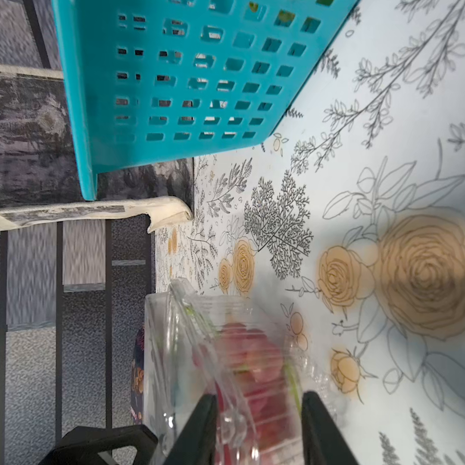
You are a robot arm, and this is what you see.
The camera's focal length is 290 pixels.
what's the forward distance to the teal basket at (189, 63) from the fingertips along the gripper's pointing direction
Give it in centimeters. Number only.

6.9

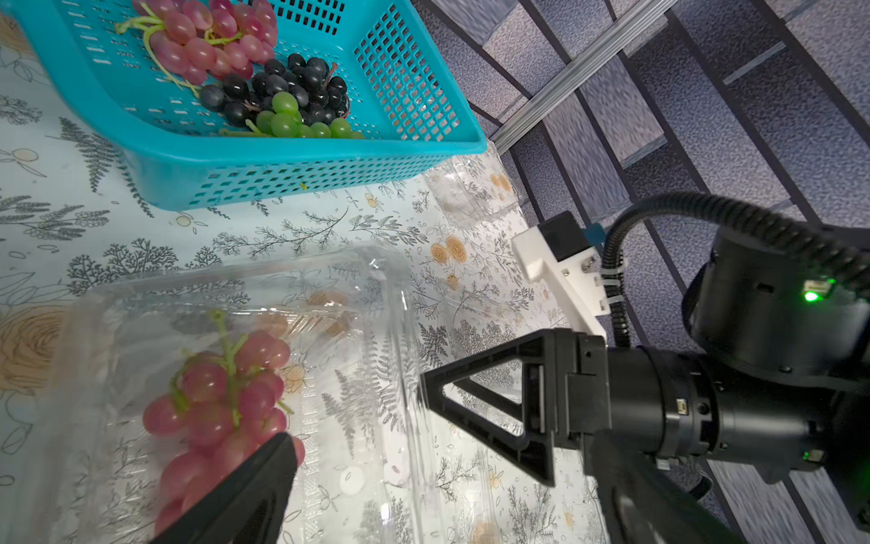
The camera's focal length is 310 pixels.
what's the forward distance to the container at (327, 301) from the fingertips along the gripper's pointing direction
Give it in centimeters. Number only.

16.1

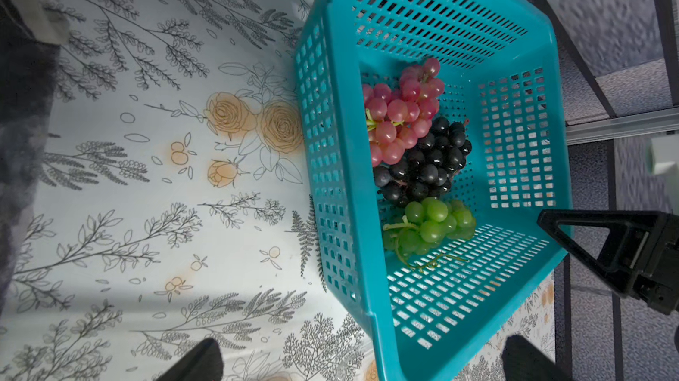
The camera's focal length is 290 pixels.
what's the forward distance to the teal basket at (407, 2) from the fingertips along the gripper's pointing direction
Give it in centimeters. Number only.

20.0

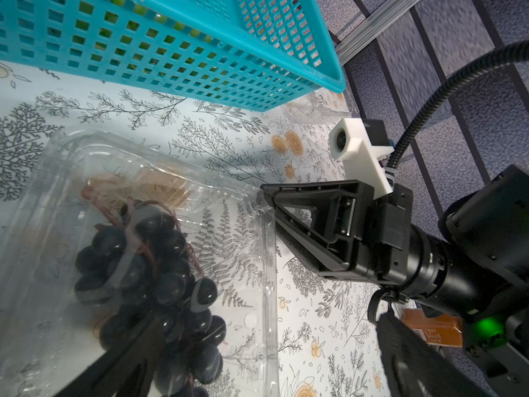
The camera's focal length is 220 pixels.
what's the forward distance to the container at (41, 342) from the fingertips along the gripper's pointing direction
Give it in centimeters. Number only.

1.1

